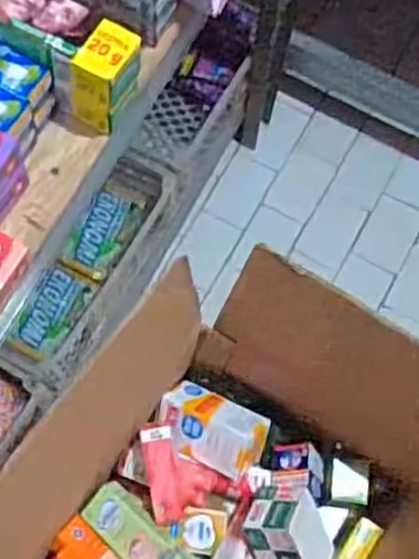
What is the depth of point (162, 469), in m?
0.715
